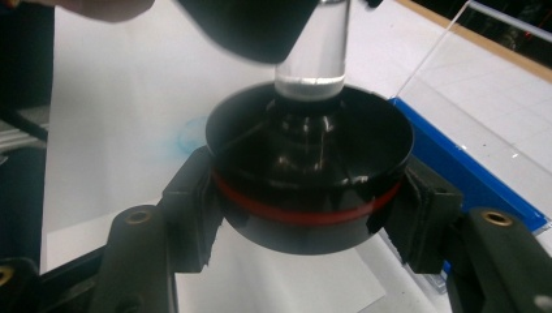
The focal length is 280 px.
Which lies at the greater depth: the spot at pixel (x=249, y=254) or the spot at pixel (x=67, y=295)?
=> The spot at pixel (x=249, y=254)
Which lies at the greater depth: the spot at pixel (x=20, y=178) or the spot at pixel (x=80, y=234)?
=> The spot at pixel (x=20, y=178)
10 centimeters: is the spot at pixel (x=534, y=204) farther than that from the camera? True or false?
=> True
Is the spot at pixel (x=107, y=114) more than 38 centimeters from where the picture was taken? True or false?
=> False
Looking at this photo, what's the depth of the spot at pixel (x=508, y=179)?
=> 21.1 centimeters
